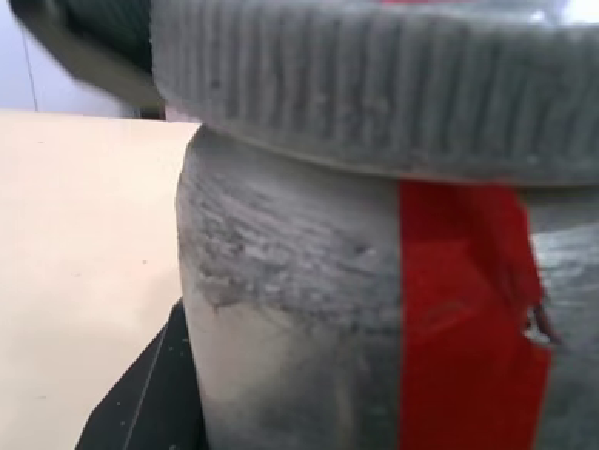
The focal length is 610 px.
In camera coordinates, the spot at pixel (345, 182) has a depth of 0.056 meters.
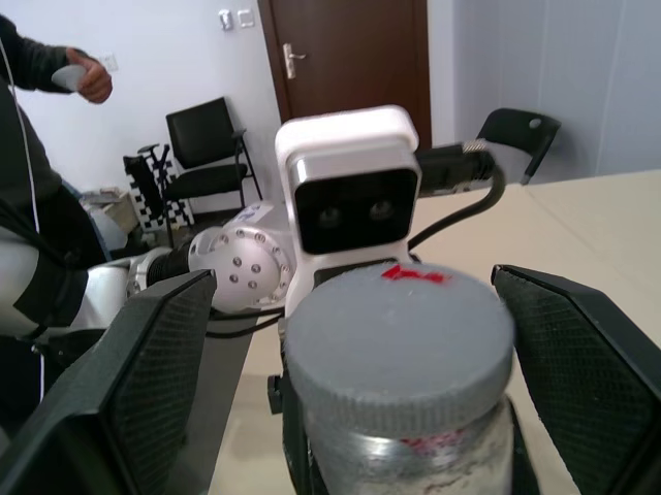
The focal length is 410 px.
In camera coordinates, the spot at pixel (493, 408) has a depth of 0.076 meters.
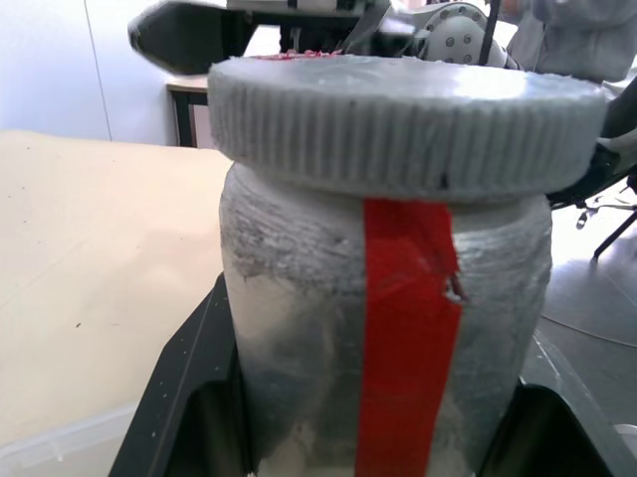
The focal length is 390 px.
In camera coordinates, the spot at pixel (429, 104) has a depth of 0.048 meters.
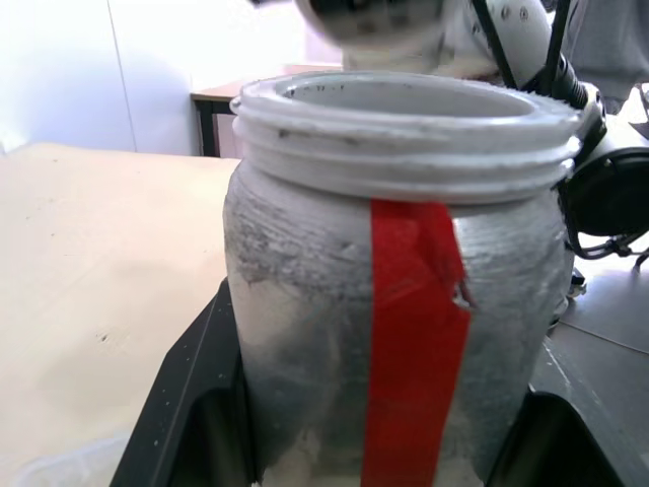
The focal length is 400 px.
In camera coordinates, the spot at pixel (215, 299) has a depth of 0.073 meters.
